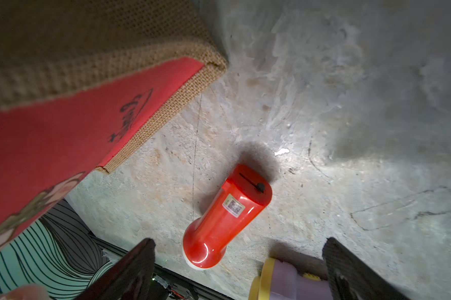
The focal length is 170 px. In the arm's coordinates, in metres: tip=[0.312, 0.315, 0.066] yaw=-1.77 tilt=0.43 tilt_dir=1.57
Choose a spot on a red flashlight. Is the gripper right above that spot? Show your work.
Red flashlight: at (226, 215)
Going straight down, the gripper lands at: (257, 200)
Gap right in the picture: about -0.021 m
Gap up in the picture: about -0.018 m
Picture right, in the arm's axes = (cos(yaw), sin(yaw)) = (cos(-1.77), sin(-1.77)) = (-0.198, -0.980)
Picture up, in the arm's axes = (-sin(yaw), cos(yaw)) = (0.980, -0.198)
Move = gap right * picture right + gap up * picture up = -0.021 * (-0.198, -0.980) + (-0.018) * (0.980, -0.198) = (-0.013, 0.024) m
Target = tip + move = (0.312, 0.315) + (-0.013, 0.024) = (0.299, 0.339) m
Length of the move = sqrt((-0.013)^2 + 0.024^2) = 0.027 m
Lined up (within 0.02 m)? 0.027 >= 0.02, so no
